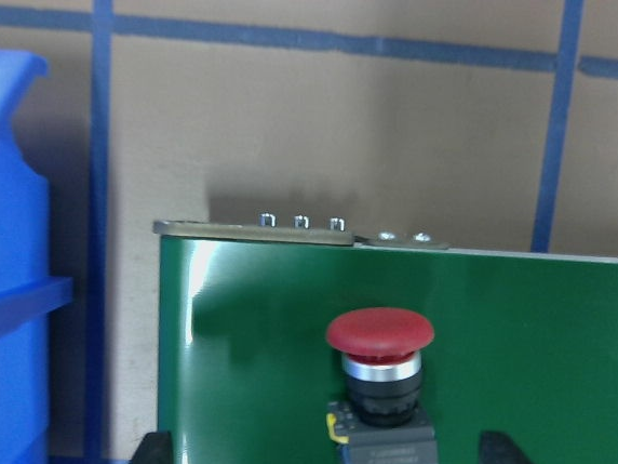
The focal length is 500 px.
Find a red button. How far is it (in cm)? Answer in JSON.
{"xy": [376, 335], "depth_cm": 20.1}
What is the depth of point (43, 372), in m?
0.27
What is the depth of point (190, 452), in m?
0.21
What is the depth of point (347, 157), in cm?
26.6
